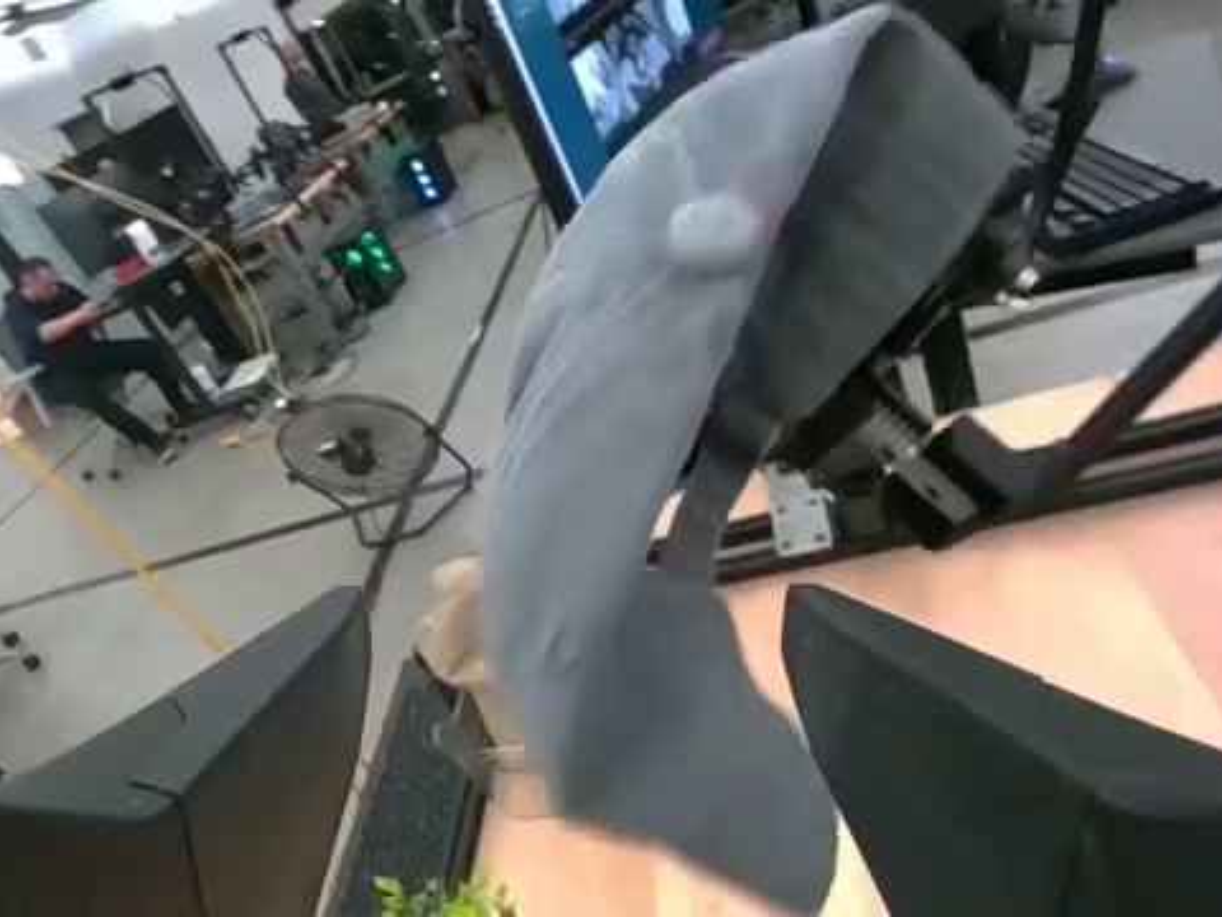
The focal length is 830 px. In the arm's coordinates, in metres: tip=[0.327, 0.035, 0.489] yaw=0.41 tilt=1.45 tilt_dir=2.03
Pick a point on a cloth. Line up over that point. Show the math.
Cloth: pixel (815, 233)
Going straight down, the gripper lands: below the picture
Error right in the picture ≈ 0.077 m
Error up in the picture ≈ 0.126 m
Picture right, in the arm's axes = (cos(yaw), sin(yaw)) = (cos(0.41), sin(0.41)) = (0.917, 0.399)
Picture up, in the arm's axes = (-sin(yaw), cos(yaw)) = (-0.399, 0.917)
Move = error right * picture right + error up * picture up = 0.077 * (0.917, 0.399) + 0.126 * (-0.399, 0.917) = (0.020, 0.146) m
New position = tip + move = (0.327, 0.035) + (0.020, 0.146) = (0.347, 0.181) m
Distance to move = sqrt(0.020^2 + 0.146^2) = 0.147 m
Lined up to begin with (within 0.02 m)? 0.147 >= 0.02, so no
